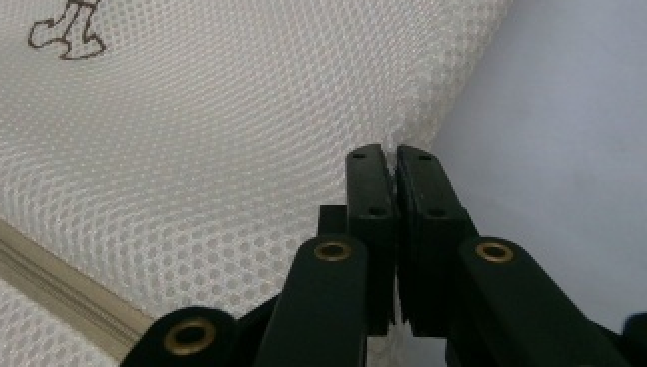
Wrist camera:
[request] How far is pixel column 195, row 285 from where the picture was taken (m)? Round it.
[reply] Depth: 0.11 meters.
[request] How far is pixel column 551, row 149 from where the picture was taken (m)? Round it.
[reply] Depth: 0.14 meters.
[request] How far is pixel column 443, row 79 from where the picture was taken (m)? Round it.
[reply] Depth: 0.11 meters.
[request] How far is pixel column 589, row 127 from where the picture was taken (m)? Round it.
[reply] Depth: 0.14 meters.
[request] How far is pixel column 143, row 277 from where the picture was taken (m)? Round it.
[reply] Depth: 0.11 meters.
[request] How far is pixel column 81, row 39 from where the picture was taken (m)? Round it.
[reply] Depth: 0.20 meters.
